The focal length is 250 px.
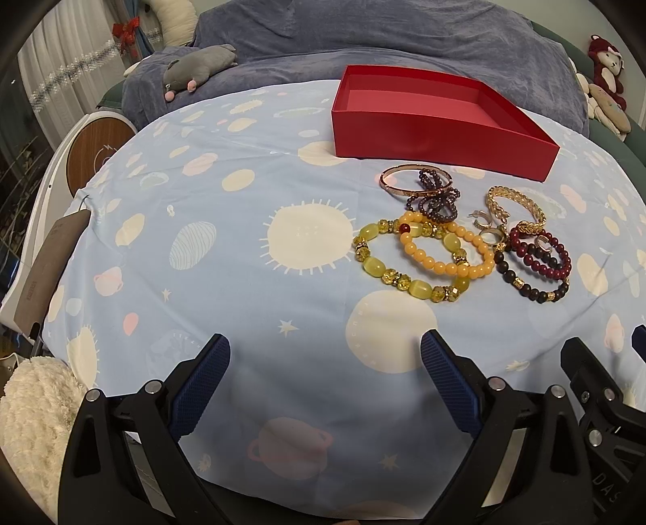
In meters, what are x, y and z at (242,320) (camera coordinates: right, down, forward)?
(-0.048, 0.035, 0.139)

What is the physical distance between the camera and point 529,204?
16.5 cm

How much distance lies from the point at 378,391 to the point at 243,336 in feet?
0.263

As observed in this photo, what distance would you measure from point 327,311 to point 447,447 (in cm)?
10.1

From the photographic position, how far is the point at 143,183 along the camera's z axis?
0.257 metres

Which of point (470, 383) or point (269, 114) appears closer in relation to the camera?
point (470, 383)

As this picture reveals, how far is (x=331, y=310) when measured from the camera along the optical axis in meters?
0.138

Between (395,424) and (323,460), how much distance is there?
0.128 feet

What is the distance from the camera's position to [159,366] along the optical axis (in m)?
0.123

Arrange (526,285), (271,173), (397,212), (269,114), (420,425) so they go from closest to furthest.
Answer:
1. (420,425)
2. (526,285)
3. (397,212)
4. (271,173)
5. (269,114)

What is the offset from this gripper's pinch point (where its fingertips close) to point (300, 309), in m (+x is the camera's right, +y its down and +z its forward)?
(-0.013, -0.008, 0.010)

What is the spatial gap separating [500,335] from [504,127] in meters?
0.315

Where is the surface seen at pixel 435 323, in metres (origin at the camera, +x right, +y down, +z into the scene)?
(0.062, 0.034, 0.126)

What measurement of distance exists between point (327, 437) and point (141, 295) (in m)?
0.166

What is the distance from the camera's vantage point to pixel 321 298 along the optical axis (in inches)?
5.65

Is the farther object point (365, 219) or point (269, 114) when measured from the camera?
point (269, 114)

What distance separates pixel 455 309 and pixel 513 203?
133 mm

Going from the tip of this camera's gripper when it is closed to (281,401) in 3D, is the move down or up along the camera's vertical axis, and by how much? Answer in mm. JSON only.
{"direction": "down", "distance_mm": 36}

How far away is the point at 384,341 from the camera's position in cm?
12.5

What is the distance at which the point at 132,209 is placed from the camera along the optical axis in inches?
8.93

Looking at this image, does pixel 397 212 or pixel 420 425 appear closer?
pixel 420 425

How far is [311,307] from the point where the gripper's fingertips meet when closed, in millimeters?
15

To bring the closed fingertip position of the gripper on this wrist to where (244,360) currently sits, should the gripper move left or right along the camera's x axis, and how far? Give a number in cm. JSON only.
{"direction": "left", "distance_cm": 4.4}

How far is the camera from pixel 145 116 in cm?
80.8

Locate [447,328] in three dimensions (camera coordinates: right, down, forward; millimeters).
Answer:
(70, 37, 124)

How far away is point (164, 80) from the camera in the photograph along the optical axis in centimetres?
73.6

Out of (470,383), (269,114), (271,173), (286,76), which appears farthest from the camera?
(286,76)
